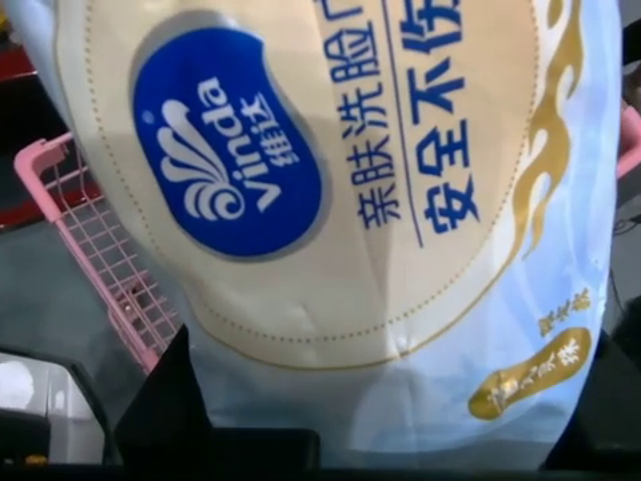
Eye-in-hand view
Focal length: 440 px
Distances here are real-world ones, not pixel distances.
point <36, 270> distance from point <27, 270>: 0.018 metres.
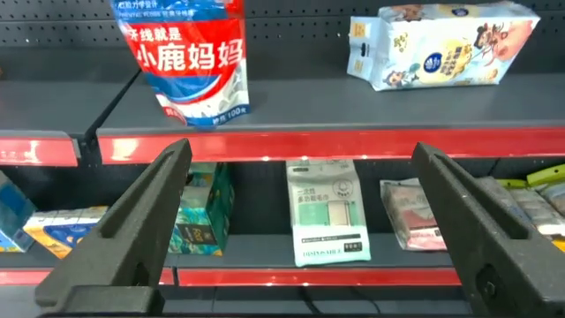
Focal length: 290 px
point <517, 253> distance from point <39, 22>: 0.826 metres.
